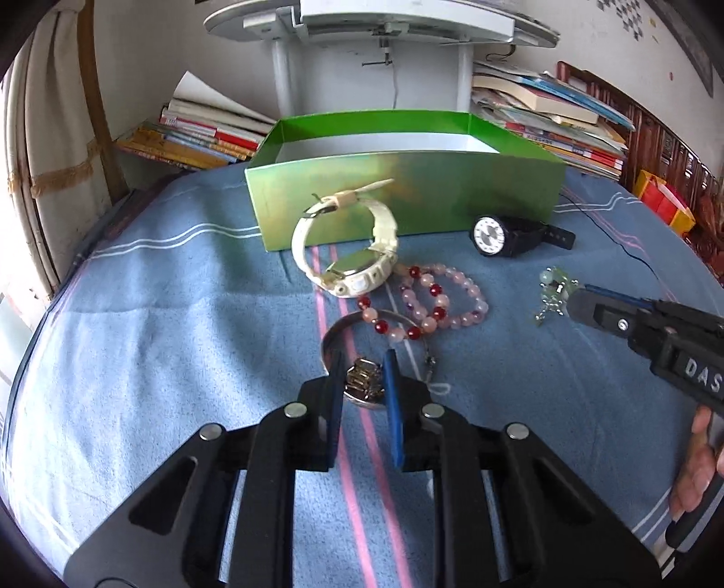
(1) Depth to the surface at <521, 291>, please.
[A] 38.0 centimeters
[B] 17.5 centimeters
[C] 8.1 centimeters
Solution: B
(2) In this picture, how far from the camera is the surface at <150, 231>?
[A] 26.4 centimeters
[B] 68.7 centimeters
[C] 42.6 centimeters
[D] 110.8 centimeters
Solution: A
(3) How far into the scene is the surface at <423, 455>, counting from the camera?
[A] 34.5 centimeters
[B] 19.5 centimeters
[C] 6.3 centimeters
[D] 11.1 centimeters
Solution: C
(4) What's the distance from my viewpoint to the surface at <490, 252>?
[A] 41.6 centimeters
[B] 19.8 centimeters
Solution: B
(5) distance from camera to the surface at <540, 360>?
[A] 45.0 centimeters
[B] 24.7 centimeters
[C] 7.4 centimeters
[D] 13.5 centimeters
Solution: D
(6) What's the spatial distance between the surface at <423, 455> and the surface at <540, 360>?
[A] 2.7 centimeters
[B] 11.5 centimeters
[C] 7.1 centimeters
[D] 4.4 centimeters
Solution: B
